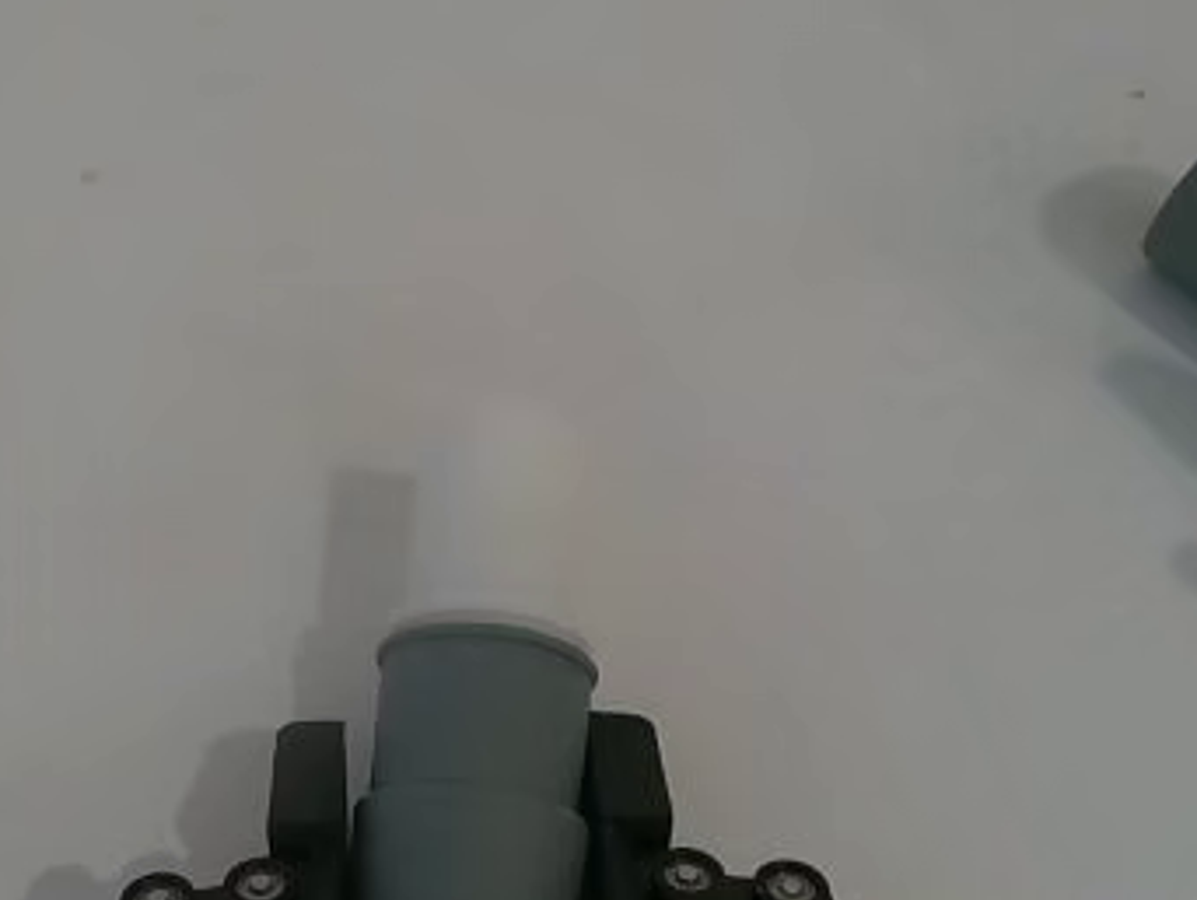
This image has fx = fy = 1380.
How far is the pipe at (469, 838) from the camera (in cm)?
15.8
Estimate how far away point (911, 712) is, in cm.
18.5
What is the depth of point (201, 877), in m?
0.17
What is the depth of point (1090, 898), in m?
0.17
